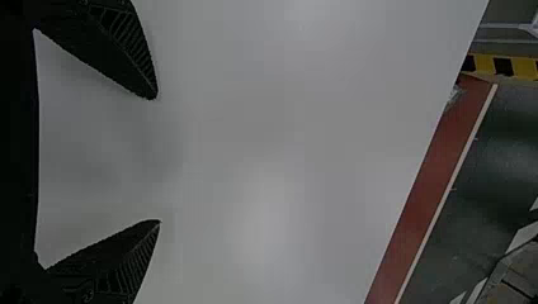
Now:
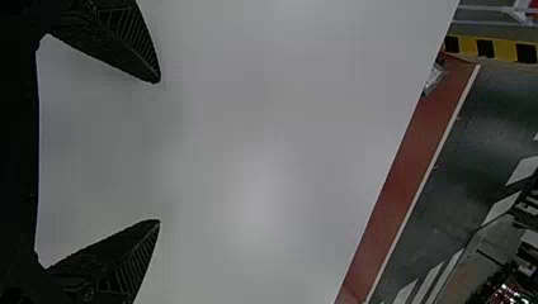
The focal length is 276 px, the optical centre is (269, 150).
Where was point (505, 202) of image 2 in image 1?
[530, 228]
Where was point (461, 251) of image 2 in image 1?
[484, 280]
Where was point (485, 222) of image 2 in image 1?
[509, 249]
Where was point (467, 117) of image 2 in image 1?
[486, 137]
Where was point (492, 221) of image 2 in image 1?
[517, 248]
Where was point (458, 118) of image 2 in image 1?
[476, 139]
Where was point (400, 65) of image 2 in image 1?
[423, 70]
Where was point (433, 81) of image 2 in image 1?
[449, 101]
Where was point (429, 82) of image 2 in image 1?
[447, 102]
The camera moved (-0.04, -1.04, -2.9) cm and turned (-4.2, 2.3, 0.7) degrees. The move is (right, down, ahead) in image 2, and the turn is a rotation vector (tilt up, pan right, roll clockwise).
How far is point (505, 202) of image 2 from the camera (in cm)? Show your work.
Match in image 1: (530, 228)
Lens distortion: small
Without the rotation = (530, 228) rotated by (4.2, -2.3, -0.7) degrees = (506, 201)
Parallax in x = 506 - 505 = 1 px, too small to triangulate
Depth ≈ 594.5 cm
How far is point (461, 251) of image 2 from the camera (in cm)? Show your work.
Match in image 1: (484, 280)
Lens distortion: small
Without the rotation = (484, 280) rotated by (4.2, -2.3, -0.7) degrees = (462, 250)
Parallax in x = 462 - 461 = 1 px, too small to triangulate
Depth ≈ 548.6 cm
